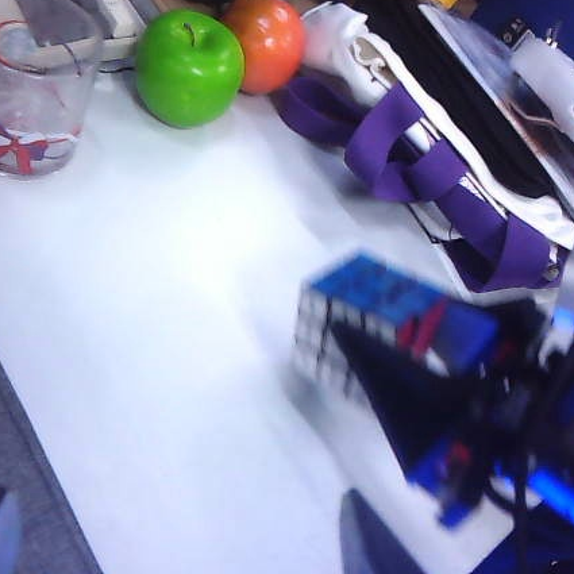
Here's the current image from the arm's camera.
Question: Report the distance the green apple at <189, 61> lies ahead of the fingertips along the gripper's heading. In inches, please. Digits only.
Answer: 14.7

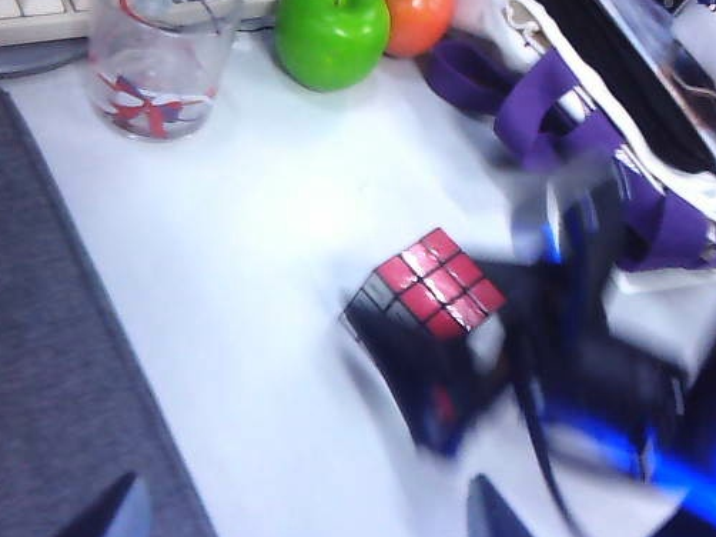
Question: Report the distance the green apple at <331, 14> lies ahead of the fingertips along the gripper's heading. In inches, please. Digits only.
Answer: 14.8

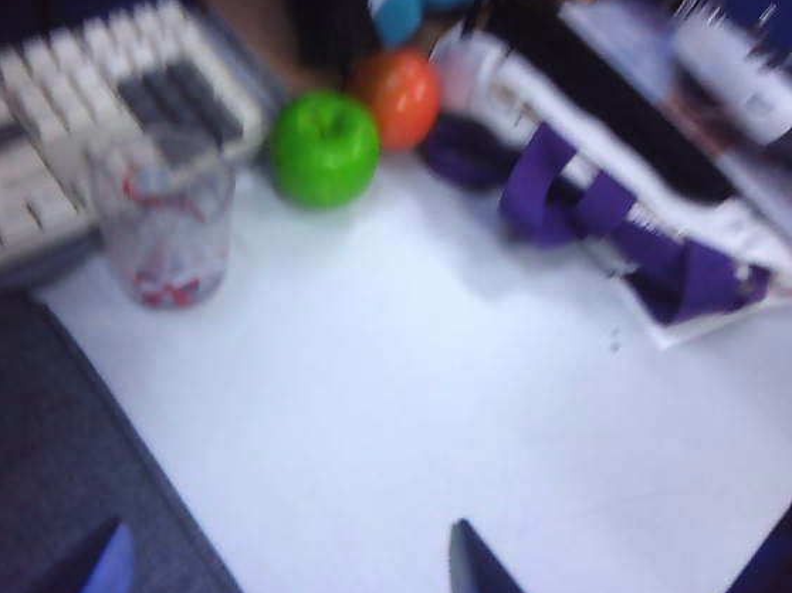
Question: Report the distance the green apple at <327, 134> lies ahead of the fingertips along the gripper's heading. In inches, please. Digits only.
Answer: 14.4

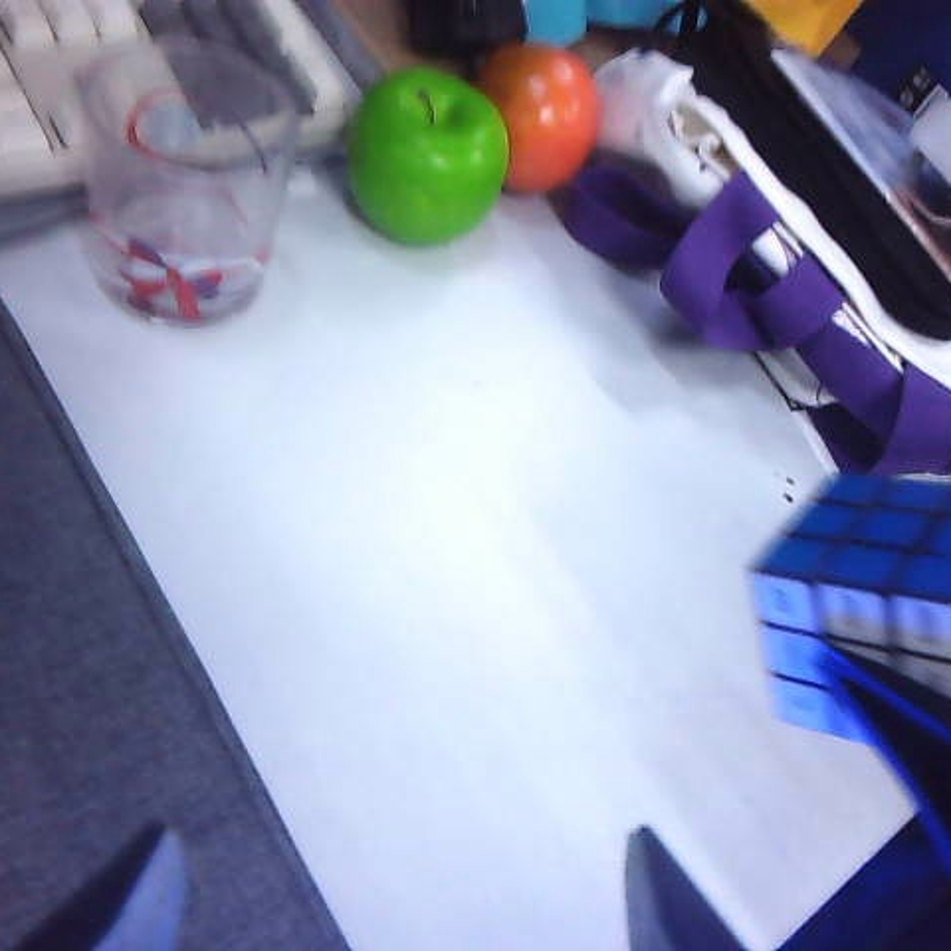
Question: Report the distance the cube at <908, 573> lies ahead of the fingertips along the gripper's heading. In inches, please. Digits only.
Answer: 5.3

